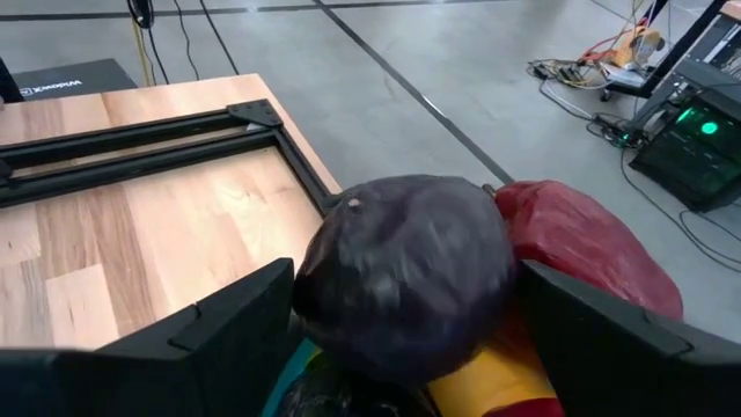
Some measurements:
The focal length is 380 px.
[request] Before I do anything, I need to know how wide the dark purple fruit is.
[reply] 5 cm.
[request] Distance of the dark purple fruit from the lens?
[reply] 9 cm.
